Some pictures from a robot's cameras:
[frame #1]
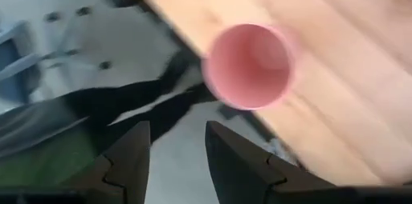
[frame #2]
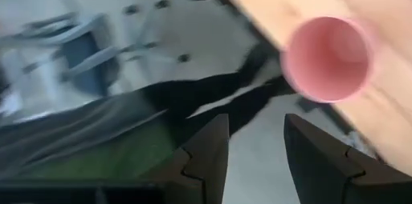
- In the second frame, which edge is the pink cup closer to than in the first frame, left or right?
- right
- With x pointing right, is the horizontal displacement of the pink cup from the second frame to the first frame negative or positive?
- negative
